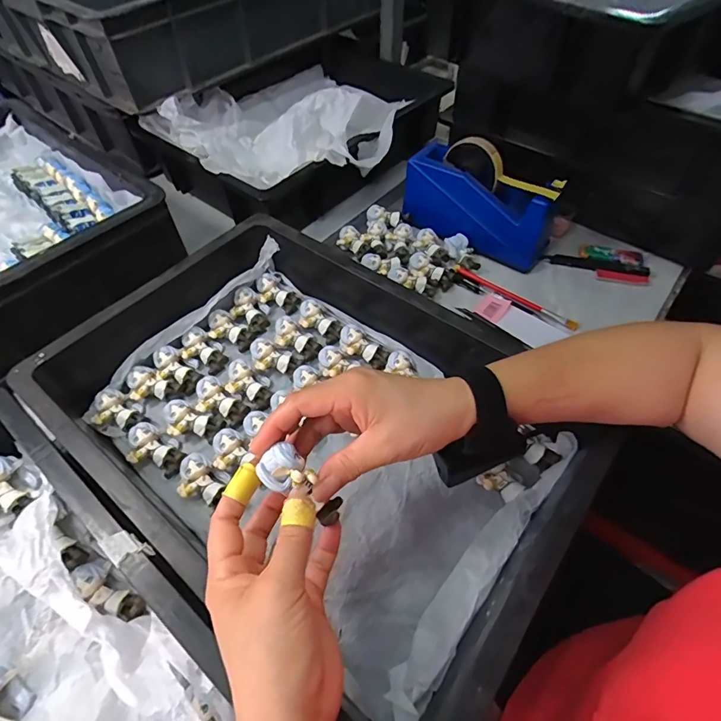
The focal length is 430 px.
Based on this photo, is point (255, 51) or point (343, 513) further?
point (255, 51)

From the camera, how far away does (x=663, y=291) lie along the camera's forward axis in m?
0.495

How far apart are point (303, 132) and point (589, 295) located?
45.2 cm

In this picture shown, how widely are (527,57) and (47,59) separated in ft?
2.332

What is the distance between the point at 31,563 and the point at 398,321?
372 millimetres

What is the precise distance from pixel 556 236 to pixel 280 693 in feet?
1.822

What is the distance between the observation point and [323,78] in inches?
31.20

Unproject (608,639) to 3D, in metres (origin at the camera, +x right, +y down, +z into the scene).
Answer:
(0.220, 0.248, 0.382)

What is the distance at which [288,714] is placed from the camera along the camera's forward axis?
0.606 feet

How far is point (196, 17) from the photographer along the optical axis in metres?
0.567

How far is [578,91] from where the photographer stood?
44.2 cm

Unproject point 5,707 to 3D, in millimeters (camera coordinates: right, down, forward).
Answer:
(-230, 225, 279)

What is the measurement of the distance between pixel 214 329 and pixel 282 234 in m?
0.134

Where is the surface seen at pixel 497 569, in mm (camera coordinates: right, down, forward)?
(104, 159, 325)

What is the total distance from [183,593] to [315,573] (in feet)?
0.275

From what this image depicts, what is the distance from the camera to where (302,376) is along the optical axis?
17.58 inches

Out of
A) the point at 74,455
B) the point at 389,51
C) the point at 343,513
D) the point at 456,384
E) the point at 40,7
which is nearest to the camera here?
the point at 456,384

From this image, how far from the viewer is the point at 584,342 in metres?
0.310

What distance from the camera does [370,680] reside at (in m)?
0.309

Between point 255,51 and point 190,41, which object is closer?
point 190,41

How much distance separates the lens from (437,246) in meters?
0.557

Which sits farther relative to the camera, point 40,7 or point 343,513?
point 40,7

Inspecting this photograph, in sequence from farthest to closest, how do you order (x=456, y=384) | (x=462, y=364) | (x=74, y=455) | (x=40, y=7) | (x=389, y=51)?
(x=389, y=51) > (x=40, y=7) > (x=462, y=364) > (x=74, y=455) > (x=456, y=384)
